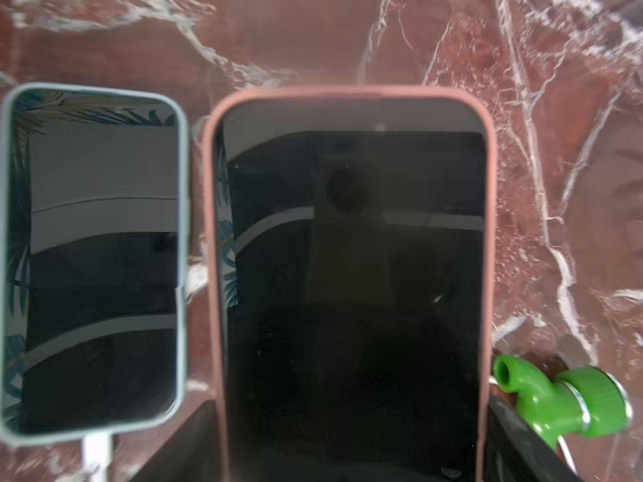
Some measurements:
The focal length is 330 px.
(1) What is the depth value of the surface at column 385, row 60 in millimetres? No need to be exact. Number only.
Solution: 206
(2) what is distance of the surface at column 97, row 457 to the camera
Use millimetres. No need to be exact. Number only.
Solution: 168
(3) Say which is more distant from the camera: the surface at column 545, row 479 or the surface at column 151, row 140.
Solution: surface at column 151, row 140
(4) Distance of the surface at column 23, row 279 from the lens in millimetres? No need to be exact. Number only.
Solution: 161
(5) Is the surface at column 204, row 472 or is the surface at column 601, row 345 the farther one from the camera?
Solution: surface at column 601, row 345
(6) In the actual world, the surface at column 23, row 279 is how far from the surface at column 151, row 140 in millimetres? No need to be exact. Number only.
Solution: 81
